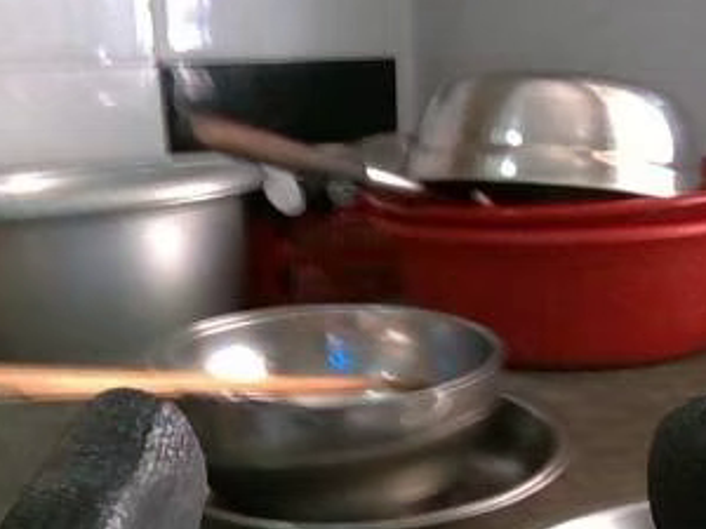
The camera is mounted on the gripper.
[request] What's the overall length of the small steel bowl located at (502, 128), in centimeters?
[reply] About 17.1 cm.
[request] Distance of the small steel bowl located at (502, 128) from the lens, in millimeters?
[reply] I'd estimate 605 mm.
